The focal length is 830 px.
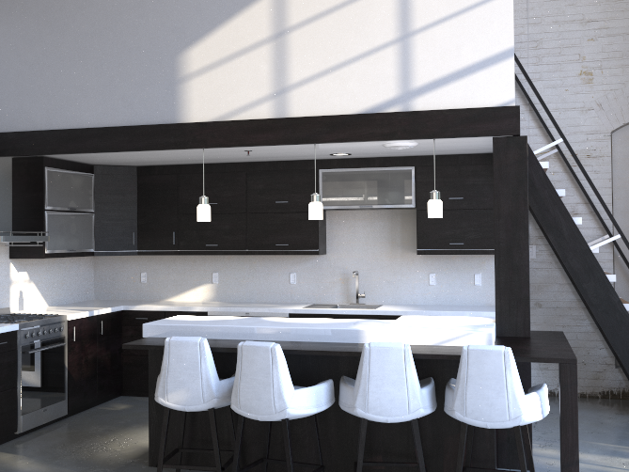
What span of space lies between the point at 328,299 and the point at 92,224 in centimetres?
245

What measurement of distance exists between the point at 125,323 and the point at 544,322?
13.3ft

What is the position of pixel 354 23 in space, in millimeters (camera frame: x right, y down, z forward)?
(282, -1489, 5854)

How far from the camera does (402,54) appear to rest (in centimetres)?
578

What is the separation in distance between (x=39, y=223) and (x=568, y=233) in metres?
4.59

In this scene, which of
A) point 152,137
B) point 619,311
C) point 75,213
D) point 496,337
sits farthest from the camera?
point 75,213

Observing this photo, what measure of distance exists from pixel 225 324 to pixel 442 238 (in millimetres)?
2852

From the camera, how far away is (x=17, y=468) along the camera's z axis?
18.1 ft

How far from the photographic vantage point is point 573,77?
814 centimetres

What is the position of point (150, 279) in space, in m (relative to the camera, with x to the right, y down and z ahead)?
(-1.73, 0.46, 8.71)

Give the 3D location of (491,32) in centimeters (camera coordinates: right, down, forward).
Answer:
(118, -136, 564)

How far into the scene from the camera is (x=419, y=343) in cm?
518

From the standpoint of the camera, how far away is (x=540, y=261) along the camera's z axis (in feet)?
26.9

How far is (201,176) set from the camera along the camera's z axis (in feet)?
27.0

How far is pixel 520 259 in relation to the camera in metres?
5.60

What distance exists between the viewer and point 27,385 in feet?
21.1

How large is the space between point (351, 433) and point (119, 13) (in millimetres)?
3547

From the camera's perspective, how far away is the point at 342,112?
5874mm

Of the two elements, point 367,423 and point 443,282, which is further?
point 443,282

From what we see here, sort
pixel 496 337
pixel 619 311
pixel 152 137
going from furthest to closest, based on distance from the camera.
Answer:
pixel 619 311, pixel 152 137, pixel 496 337

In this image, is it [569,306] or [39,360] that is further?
[569,306]

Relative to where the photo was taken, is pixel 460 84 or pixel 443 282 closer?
pixel 460 84

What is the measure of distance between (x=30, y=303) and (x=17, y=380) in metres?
1.48
